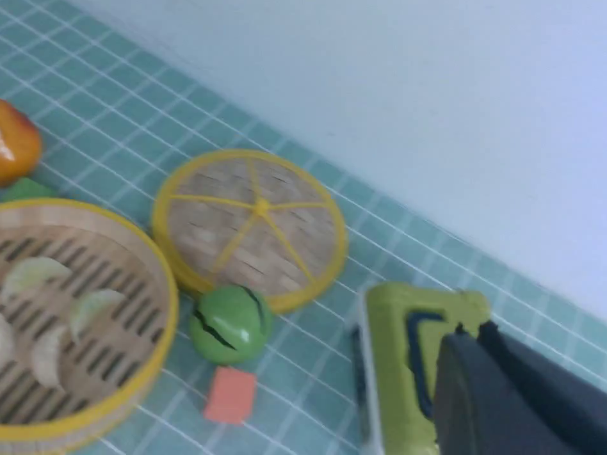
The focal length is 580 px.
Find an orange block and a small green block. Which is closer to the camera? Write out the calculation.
Orange block: at (229, 404), depth ≈ 45.6 cm
Small green block: at (27, 190), depth ≈ 53.5 cm
Depths: 45.6 < 53.5
Closer to the camera: orange block
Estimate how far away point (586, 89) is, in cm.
51.4
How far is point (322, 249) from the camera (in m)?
0.575
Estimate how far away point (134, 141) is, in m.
0.640
